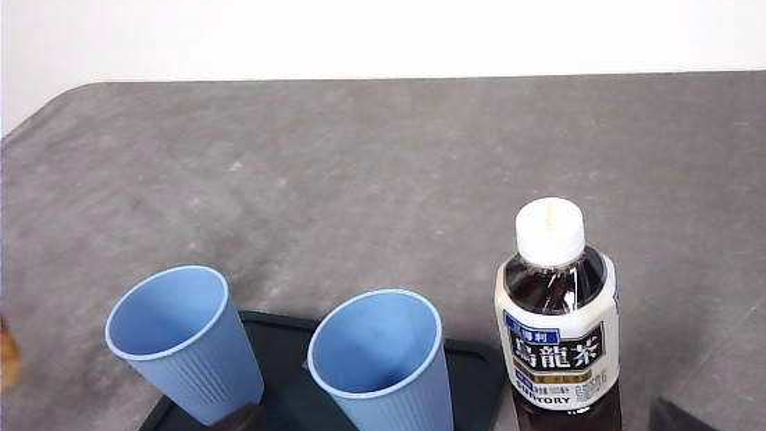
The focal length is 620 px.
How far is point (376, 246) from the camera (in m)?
0.595
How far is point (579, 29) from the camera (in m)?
0.710
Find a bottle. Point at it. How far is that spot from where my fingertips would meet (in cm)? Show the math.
Where the fingertips would meet: pixel (460, 420), depth ≈ 12.3 cm
Bottle: pixel (558, 287), depth ≈ 28.6 cm
Ahead = object depth − fingertip depth = 28.6 − 12.3 = 16.3 cm
Right of the fingertips ≈ 4.6 cm
Down from the fingertips ≈ -2.2 cm
Total distance = √(ahead² + right² + down²) = √(16.3² + 4.6² + (-2.2)²) = 17.1 cm
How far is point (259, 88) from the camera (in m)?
0.852
